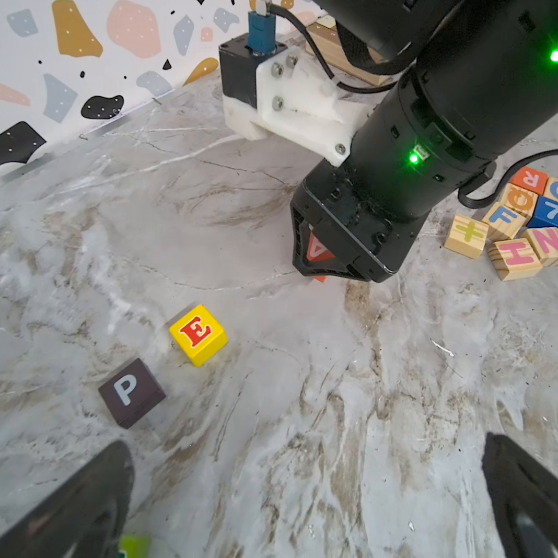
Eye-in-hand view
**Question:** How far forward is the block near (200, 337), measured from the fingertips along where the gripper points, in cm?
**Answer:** Approximately 13.3 centimeters.

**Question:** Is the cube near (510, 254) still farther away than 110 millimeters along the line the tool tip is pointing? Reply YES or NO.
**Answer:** YES

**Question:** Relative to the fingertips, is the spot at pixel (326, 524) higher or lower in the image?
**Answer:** In the image, the spot at pixel (326, 524) appears lower than the fingertips.

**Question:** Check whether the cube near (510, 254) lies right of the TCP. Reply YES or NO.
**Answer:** YES

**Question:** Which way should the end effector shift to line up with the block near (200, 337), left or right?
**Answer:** Pretty sure it's left.

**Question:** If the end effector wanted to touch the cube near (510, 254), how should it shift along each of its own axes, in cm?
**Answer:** The gripper should go 16.8 centimeters right, 4.4 centimeters down and 20.3 centimeters forward.

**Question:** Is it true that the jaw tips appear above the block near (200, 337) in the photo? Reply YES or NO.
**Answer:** NO.

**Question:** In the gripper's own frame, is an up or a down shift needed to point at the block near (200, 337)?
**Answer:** You'd move down.

